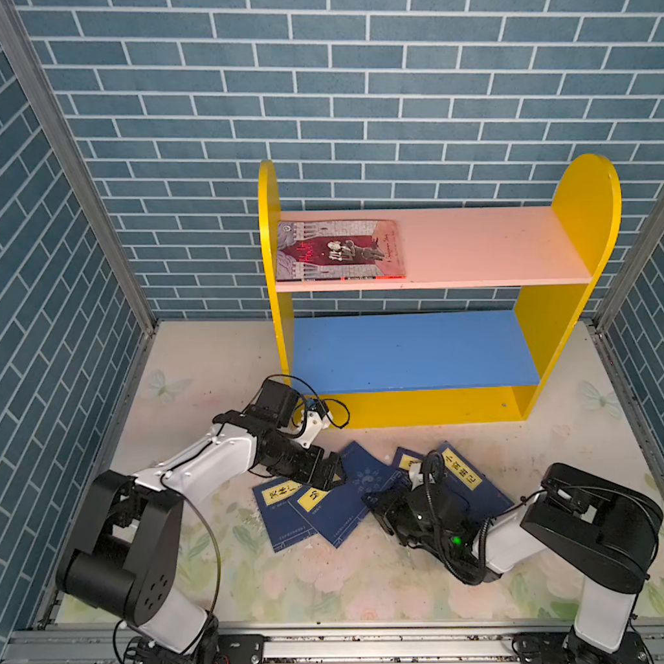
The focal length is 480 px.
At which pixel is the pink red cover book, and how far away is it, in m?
(310, 249), 0.764 m
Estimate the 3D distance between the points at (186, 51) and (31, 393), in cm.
64.8
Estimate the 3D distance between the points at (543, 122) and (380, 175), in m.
0.321
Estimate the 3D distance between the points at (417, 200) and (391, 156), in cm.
11.5
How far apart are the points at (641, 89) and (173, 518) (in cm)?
102.2
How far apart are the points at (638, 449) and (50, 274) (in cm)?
122.9
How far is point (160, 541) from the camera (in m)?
0.454
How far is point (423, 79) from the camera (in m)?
0.837
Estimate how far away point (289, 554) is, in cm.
86.4
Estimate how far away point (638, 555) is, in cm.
48.1
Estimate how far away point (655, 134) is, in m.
0.919
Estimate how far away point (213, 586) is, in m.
0.831
